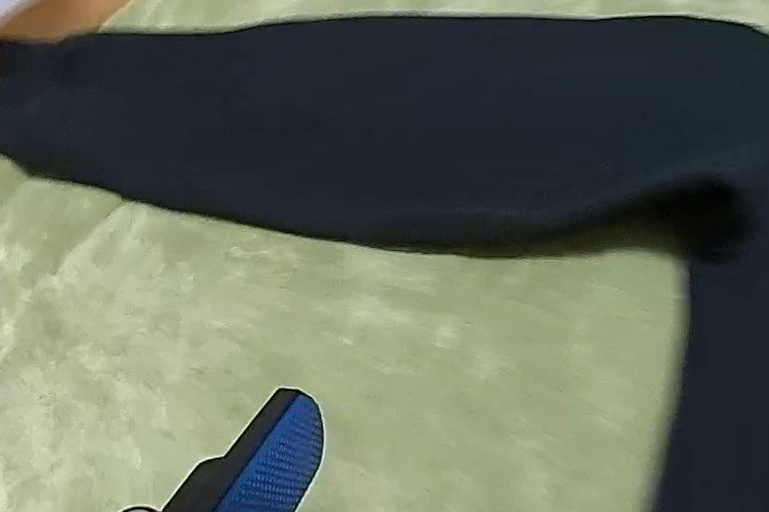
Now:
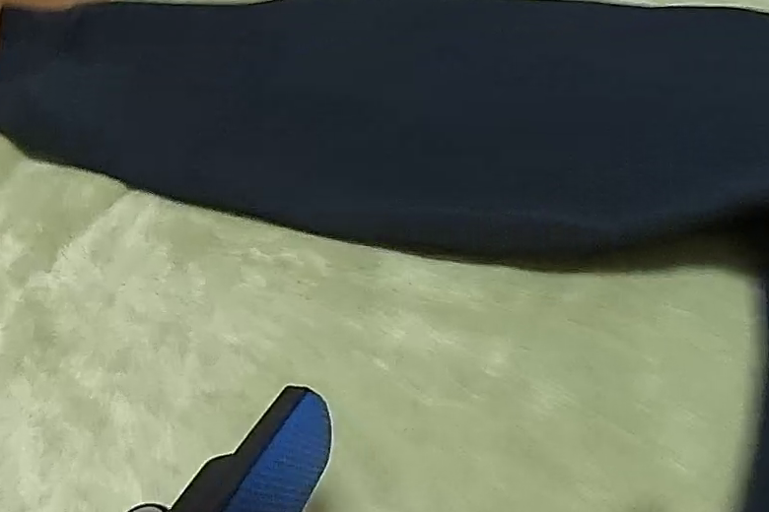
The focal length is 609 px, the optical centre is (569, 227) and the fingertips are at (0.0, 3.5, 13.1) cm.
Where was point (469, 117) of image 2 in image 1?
[422, 127]
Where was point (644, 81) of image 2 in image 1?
[580, 87]
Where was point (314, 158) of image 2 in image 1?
[287, 167]
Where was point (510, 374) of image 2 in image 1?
[456, 346]
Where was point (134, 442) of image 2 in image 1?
[134, 414]
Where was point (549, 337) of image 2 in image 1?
[491, 313]
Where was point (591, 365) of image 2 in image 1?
[527, 337]
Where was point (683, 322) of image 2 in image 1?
[610, 297]
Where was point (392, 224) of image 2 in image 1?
[358, 222]
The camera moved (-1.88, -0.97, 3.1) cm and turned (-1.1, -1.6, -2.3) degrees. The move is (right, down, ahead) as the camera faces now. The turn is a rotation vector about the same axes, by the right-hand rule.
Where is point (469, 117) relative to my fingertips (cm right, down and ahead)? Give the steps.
Match in image 1: (422, 127)
Lens distortion: too large to triangulate
Depth by eye ≈ 25.8 cm
Right of the camera ≈ -4.3 cm
Down from the camera ≈ -4.8 cm
From the fingertips = (right, down, depth) − fingertips = (-4.3, -4.8, 25.8) − (0.0, 3.5, 13.1) = (-4.3, -8.3, 12.7) cm
Would closing now pinch that exact spot? no
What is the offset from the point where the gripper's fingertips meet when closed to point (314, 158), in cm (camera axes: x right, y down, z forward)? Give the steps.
Match in image 1: (287, 167)
Lens distortion: too large to triangulate
Depth by eye ≈ 23.5 cm
Right of the camera ≈ -10.5 cm
Down from the camera ≈ -2.9 cm
From the fingertips = (right, down, depth) − fingertips = (-10.5, -2.9, 23.5) − (0.0, 3.5, 13.1) = (-10.5, -6.4, 10.4) cm
Would closing now pinch that exact spot? no
